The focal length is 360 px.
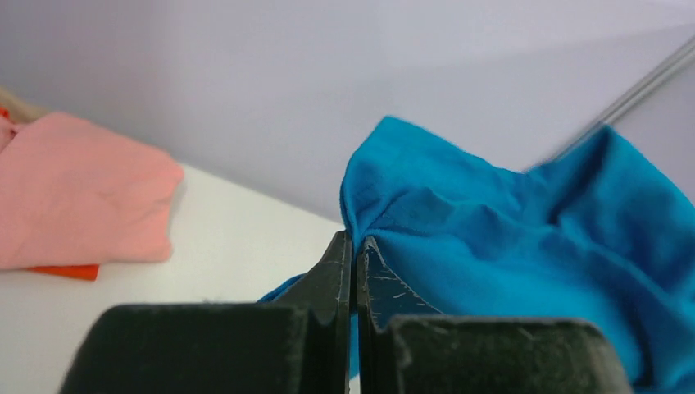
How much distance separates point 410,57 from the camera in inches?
27.48

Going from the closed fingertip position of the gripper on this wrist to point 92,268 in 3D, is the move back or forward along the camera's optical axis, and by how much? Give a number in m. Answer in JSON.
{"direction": "forward", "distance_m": 0.316}

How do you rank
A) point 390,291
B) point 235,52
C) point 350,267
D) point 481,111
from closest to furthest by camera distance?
1. point 390,291
2. point 350,267
3. point 235,52
4. point 481,111

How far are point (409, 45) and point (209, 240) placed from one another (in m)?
0.523

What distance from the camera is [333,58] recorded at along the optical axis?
2.190ft

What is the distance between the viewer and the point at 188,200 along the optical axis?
0.669 meters

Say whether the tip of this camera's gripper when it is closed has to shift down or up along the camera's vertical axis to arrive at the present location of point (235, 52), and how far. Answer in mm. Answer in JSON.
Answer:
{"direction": "up", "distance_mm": 275}

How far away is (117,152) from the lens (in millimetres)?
556

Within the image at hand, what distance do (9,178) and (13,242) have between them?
0.085 meters

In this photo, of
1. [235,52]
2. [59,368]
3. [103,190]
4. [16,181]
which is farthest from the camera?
[235,52]

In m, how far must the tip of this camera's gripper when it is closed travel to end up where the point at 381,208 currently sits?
0.019

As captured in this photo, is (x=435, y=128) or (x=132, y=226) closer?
(x=132, y=226)

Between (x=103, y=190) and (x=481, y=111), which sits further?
(x=481, y=111)

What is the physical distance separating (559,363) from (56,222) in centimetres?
57.0

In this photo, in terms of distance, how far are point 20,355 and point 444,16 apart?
2.566 ft

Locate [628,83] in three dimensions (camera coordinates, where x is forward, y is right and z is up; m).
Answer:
(0.857, 0.673, 0.278)

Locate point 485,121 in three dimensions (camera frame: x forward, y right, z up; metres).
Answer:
(0.843, 0.316, 0.181)

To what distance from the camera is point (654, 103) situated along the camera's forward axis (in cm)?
88.9

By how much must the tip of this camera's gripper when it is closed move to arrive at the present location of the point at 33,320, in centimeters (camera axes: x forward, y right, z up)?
(25.0, -36.5, -12.1)

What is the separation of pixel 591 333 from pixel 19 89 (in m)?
0.826

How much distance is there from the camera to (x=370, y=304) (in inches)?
3.02

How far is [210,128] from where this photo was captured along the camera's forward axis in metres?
0.706

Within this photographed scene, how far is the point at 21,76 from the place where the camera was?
576 mm

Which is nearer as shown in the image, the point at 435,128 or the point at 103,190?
the point at 103,190

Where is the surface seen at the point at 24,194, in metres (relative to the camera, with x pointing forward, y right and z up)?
(0.435, -0.408, 0.003)

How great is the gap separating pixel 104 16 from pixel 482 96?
725 mm

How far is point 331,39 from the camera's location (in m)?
0.644
